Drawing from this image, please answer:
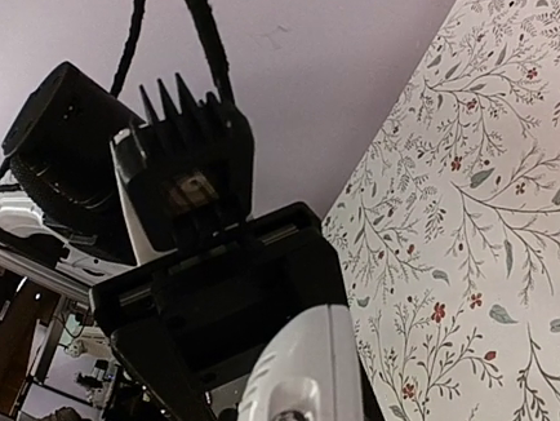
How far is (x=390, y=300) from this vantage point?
459mm

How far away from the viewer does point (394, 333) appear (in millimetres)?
426

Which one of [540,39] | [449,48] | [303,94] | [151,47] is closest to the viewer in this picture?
[540,39]

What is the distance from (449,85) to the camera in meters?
0.516

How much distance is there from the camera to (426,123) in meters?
0.537

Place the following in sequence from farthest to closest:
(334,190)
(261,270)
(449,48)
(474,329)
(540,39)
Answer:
(334,190), (449,48), (540,39), (474,329), (261,270)

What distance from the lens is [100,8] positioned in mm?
592

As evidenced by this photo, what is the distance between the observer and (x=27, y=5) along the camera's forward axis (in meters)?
0.572

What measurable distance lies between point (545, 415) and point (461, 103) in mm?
359

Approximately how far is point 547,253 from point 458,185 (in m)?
0.153

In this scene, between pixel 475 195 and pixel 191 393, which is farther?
pixel 475 195

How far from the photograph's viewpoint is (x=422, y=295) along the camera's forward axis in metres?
0.411

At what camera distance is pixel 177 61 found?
640 millimetres

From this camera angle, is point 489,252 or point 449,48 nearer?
point 489,252

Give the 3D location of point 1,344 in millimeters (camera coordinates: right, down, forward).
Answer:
(-3446, 1668, 4561)

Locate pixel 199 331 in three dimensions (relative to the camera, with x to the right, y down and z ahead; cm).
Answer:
(-3.3, 4.9, 17.2)

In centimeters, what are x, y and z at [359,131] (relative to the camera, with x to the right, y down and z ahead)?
(13.2, -13.1, 71.7)

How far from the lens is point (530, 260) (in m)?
0.301

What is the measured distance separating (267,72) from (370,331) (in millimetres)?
416

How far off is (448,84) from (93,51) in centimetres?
52.6

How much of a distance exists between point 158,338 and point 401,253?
0.374 m

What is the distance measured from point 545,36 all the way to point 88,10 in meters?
0.623

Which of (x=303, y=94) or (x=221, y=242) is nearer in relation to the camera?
(x=221, y=242)
